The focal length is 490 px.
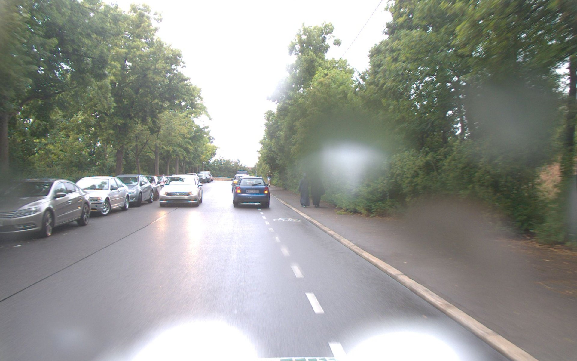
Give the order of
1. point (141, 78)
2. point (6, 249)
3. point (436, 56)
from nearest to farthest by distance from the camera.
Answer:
point (6, 249) < point (436, 56) < point (141, 78)

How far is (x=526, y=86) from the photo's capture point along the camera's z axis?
15588 mm

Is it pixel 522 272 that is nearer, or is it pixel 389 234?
pixel 522 272

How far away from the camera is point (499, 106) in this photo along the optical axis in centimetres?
1429

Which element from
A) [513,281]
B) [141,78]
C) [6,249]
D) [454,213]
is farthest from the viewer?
[141,78]

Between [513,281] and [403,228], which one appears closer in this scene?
[513,281]

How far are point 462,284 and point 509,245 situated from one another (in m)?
4.64

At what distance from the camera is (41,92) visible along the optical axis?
17789mm

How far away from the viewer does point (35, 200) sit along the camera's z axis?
39.6 ft

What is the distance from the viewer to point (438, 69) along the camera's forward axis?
13.2m

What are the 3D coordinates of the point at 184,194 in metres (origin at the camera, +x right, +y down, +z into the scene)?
(-5.17, 0.75, 23.12)

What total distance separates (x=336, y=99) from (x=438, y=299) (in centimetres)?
1877

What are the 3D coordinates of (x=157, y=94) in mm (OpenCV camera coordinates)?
(-8282, -4799, 29637)

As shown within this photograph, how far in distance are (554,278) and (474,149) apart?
242 inches

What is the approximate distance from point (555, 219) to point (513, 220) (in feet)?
5.27

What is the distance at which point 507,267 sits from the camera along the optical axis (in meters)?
8.11

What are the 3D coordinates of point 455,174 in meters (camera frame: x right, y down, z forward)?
(4.64, -0.07, 13.86)

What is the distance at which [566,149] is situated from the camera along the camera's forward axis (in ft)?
41.6

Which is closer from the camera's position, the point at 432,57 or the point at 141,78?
the point at 432,57

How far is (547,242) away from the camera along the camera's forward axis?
11.0 meters

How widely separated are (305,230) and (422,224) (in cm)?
416

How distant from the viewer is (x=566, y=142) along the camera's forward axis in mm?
12788

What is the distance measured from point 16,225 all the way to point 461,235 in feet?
36.2
